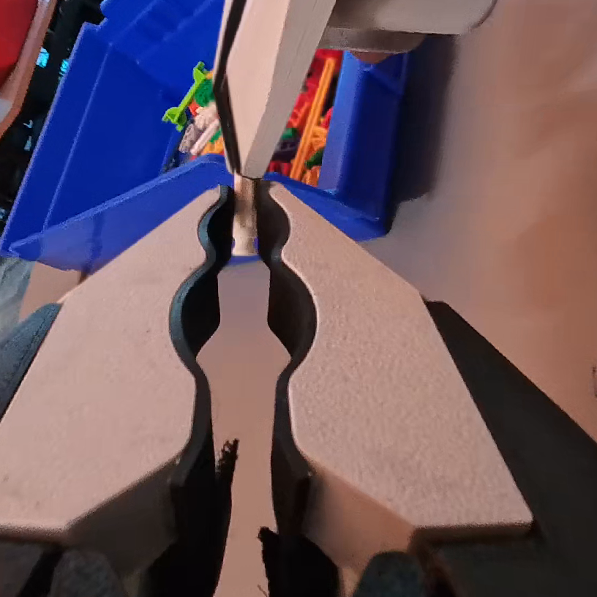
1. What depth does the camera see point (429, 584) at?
I'd estimate 64 mm.
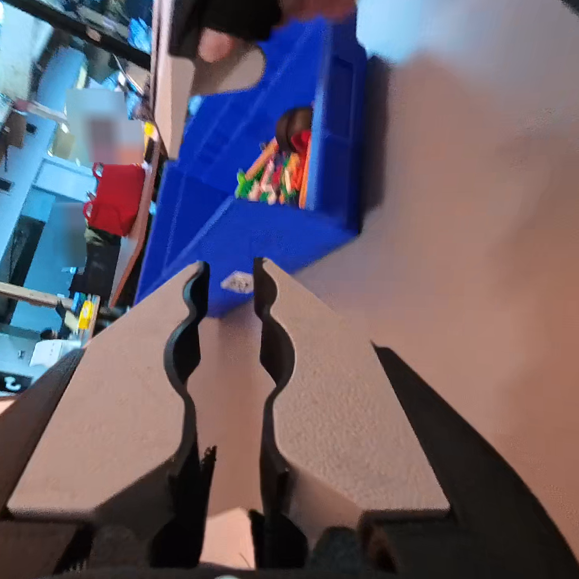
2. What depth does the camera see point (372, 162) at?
I'd estimate 335 mm.
